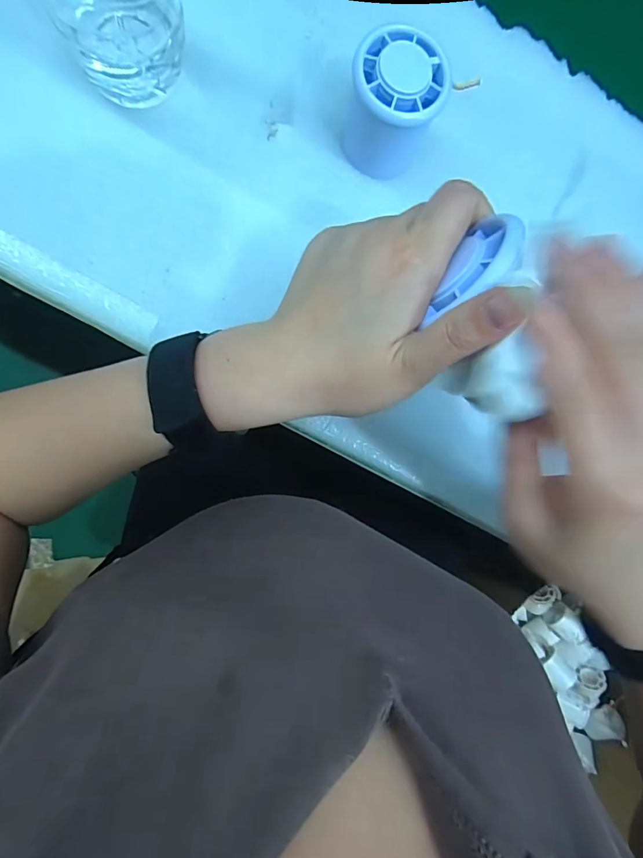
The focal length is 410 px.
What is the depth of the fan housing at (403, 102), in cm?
25.4
